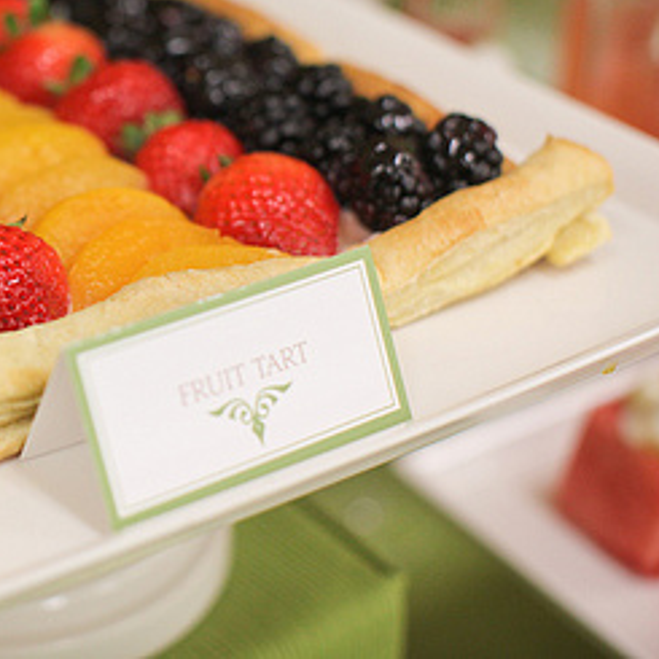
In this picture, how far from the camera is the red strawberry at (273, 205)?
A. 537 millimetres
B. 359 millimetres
A.
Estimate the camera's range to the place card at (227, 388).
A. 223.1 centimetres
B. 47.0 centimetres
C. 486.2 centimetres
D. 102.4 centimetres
B.
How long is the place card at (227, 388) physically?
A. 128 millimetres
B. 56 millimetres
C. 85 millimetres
C.
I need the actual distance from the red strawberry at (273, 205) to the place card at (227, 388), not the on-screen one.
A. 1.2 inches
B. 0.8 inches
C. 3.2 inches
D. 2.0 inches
C.
